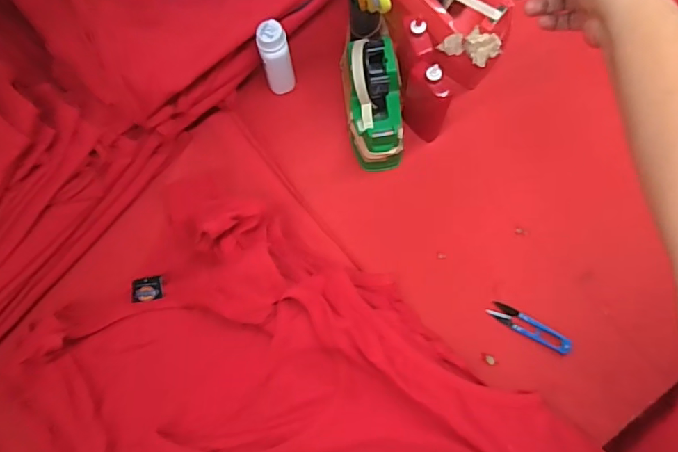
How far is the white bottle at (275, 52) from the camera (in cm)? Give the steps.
Edges: (266, 20), (283, 95)
True size ≈ 10.2 cm
Size in pixels = sqrt((283 - 266)^2 + (95 - 20)^2) = 77 px
Focal length ≈ 480 px
Depth = focal length * true size / size in pixels = 480 * 10.2 / 77 = 63.6 cm
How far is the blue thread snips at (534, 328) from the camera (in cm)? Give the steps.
Edges: (491, 307), (571, 351)
True size ≈ 11.3 cm
Size in pixels = sqrt((571 - 491)^2 + (351 - 307)^2) = 91 px
Depth = focal length * true size / size in pixels = 480 * 11.3 / 91 = 59.6 cm
